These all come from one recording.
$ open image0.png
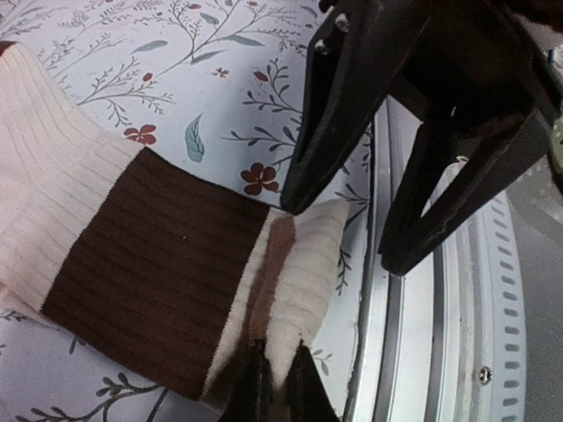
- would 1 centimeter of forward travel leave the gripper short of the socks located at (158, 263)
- Yes
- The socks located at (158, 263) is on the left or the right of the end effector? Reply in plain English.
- Left, no doubt.
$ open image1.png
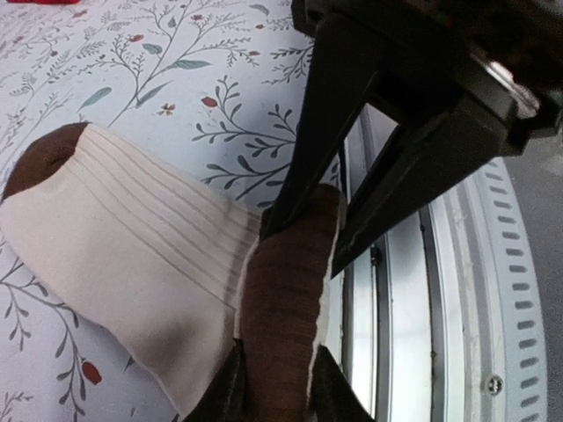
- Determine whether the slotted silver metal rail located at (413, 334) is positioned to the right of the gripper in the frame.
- Yes
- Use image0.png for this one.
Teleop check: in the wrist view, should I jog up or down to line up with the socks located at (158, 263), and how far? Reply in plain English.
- Around 2.4 centimeters up, I think.
